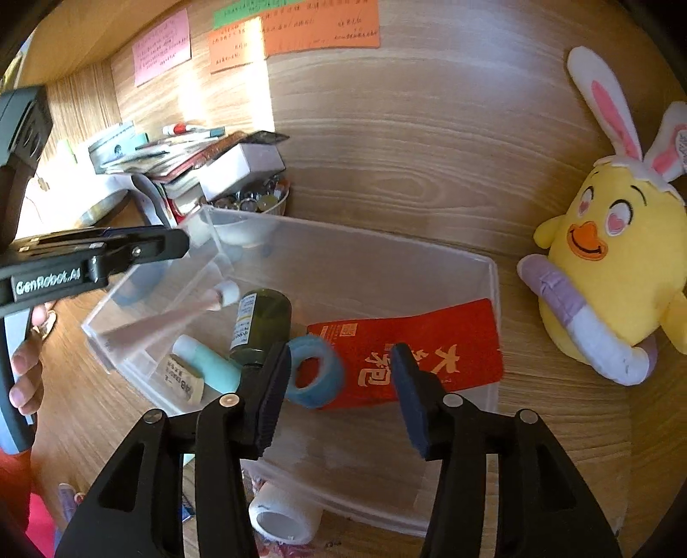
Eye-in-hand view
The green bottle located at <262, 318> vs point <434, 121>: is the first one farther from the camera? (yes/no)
no
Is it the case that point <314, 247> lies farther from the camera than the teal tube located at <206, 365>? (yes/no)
yes
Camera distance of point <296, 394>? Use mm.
Maybe 135 mm.
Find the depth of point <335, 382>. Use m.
Roughly 0.137 m from the viewpoint.
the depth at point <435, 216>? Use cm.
I'd estimate 27.6 cm.
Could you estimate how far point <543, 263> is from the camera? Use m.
Depth: 0.159 m.
